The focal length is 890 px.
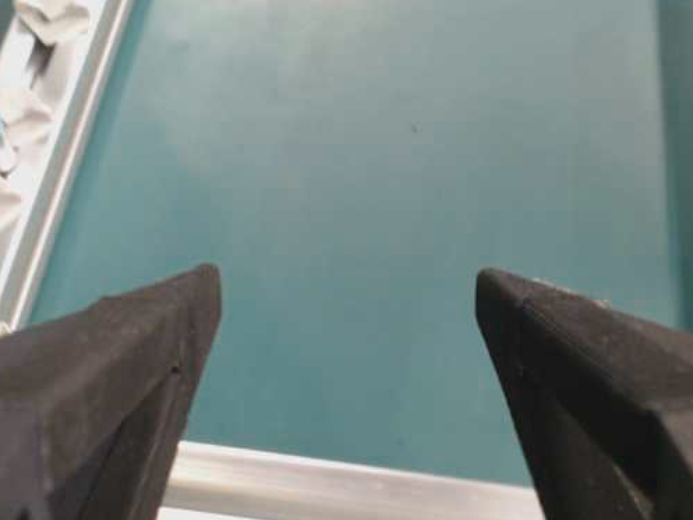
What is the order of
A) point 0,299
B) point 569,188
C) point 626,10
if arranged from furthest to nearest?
point 626,10 > point 569,188 > point 0,299

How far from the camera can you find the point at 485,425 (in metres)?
0.285

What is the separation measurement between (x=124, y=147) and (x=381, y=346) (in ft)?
0.397

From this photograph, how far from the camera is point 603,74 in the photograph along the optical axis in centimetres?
35.9

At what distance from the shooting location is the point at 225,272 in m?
0.305

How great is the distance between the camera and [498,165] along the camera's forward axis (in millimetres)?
335

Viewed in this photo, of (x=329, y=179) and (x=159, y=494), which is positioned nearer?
(x=159, y=494)

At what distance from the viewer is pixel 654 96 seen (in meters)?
0.356

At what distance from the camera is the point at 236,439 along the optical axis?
27.7 centimetres

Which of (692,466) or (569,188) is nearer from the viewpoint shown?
(692,466)

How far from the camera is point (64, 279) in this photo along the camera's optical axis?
29.8 cm

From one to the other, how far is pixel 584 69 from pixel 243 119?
140mm

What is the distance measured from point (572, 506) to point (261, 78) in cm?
25.3

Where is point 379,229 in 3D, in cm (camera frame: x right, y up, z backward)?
(1.2, 1.1, -31.7)

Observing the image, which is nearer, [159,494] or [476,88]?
[159,494]

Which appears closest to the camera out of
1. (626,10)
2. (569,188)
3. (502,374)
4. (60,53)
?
(502,374)

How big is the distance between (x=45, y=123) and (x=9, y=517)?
22.5cm

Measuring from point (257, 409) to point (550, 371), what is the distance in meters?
0.165

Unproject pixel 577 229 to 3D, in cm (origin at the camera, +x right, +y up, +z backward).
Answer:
(8.4, 1.1, -32.3)

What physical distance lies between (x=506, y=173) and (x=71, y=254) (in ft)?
0.525

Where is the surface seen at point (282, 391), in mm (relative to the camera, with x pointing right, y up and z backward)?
(-21, -42, -286)

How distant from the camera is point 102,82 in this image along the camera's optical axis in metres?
0.328

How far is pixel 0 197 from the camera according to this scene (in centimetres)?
27.2
